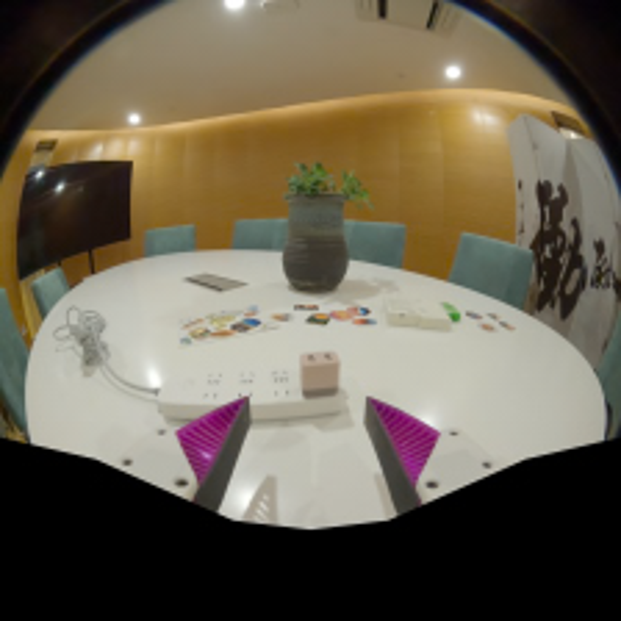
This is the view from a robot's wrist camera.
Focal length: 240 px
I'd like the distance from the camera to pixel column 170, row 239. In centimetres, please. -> about 178.2 centimetres
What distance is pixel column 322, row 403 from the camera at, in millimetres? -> about 259 millimetres
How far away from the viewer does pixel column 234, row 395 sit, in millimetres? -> about 256 millimetres
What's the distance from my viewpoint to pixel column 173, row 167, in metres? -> about 2.628 metres
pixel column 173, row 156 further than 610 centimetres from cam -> no
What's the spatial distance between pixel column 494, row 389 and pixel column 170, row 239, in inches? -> about 88.4 inches
